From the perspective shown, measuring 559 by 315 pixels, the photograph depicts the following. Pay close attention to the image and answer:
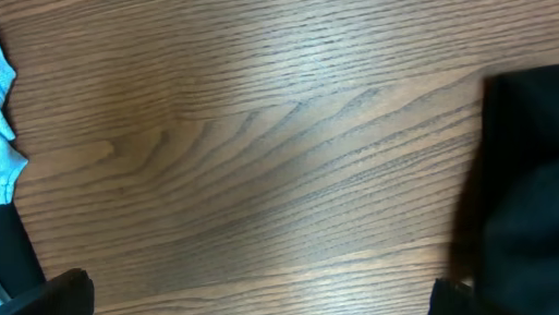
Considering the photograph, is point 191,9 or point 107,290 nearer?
point 191,9

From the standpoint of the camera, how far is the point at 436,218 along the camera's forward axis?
26.9 cm

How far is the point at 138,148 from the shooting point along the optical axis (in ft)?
0.786

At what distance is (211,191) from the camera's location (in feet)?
0.820

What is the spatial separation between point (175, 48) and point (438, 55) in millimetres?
175

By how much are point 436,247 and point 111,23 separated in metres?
0.280

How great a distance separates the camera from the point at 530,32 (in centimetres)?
24.6

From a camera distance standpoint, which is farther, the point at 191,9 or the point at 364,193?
the point at 364,193

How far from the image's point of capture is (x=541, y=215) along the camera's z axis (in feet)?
0.799

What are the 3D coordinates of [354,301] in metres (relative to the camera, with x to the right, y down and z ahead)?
(0.059, 0.113, 0.277)

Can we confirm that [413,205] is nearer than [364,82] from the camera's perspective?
No

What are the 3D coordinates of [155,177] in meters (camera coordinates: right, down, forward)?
(-0.087, 0.014, 0.245)

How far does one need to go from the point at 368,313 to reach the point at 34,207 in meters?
0.263

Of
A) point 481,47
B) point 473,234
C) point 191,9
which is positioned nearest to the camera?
point 191,9

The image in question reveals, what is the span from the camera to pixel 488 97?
25.3 cm

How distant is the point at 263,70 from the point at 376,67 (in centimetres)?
7.6

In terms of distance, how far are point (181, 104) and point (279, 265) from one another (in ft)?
0.451

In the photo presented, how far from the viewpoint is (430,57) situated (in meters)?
0.244

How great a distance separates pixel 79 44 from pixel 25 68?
0.128 ft

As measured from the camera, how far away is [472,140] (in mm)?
258

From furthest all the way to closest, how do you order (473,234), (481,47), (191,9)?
(473,234) > (481,47) > (191,9)

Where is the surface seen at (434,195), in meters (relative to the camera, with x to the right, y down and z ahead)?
(0.114, 0.028, 0.265)

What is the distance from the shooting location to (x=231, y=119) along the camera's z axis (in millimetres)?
241
